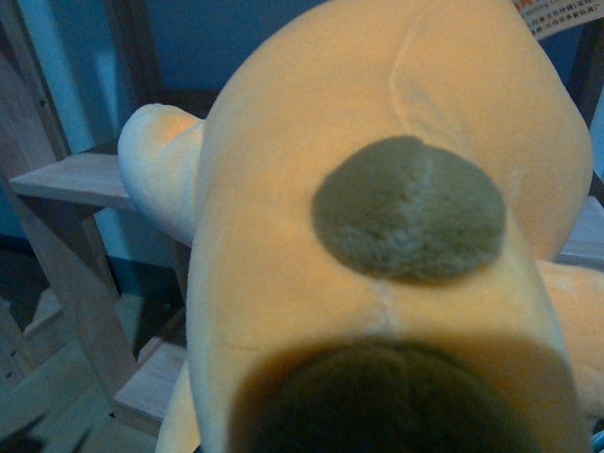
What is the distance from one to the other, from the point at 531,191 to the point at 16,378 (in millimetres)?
1032

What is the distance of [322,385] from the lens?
2.45 inches

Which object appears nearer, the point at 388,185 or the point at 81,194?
the point at 388,185

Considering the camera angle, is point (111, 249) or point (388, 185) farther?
point (111, 249)

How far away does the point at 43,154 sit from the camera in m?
0.506

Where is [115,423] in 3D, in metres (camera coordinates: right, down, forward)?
(-0.352, 0.363, 0.702)

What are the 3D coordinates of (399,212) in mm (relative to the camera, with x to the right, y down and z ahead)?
(17, -3, 64)

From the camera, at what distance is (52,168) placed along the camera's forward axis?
0.500 metres

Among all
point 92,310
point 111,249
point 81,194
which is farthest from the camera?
point 111,249

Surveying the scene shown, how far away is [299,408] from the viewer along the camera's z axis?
0.205 feet

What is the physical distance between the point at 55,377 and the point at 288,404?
0.945m

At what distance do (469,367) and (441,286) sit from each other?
0.014m

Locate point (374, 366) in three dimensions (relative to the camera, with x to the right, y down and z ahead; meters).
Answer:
(0.012, 0.022, 0.061)

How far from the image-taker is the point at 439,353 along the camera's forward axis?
6.2 cm

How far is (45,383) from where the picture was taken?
786 mm

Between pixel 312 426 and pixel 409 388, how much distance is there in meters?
0.017

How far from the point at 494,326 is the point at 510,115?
54 millimetres

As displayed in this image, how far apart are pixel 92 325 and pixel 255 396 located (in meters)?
0.654

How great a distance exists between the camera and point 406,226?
0.063m

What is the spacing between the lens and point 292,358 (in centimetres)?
6.5

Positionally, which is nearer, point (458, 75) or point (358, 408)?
point (358, 408)

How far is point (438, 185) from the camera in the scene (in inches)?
2.64

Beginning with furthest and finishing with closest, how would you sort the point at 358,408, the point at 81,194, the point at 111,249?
the point at 111,249, the point at 81,194, the point at 358,408
